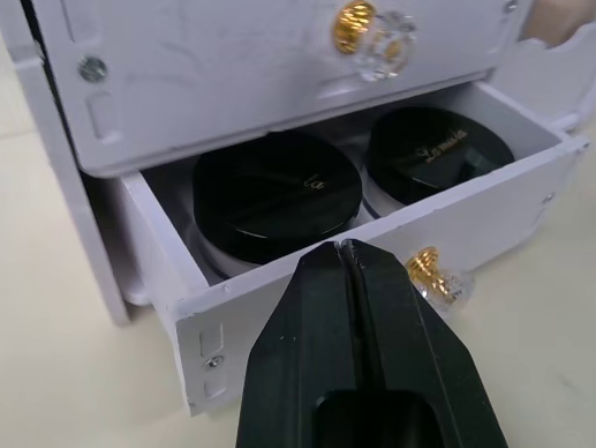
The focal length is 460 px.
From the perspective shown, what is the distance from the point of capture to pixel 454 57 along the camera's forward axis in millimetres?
158

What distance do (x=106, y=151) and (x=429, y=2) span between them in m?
0.10

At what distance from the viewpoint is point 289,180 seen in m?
0.15

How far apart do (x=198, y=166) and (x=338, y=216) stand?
4.9cm

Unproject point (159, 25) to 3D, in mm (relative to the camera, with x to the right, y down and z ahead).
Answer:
(-31, -44, 99)

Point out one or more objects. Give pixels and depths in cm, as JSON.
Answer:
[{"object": "gold knob", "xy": [437, 274], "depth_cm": 13.5}]

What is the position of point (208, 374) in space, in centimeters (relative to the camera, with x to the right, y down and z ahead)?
(-2.3, 3.8, 11.5)

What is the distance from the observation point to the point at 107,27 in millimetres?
94

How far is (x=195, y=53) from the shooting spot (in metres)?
0.11

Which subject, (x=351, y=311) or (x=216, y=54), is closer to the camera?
(x=351, y=311)

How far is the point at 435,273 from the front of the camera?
0.439 ft

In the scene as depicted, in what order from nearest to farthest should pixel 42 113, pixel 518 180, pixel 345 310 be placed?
pixel 345 310
pixel 42 113
pixel 518 180

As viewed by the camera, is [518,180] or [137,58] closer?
[137,58]

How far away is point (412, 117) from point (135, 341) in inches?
5.27

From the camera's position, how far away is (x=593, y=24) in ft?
0.75

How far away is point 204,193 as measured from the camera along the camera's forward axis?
142 mm

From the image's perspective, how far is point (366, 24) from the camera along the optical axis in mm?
127

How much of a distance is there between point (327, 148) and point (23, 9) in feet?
0.33
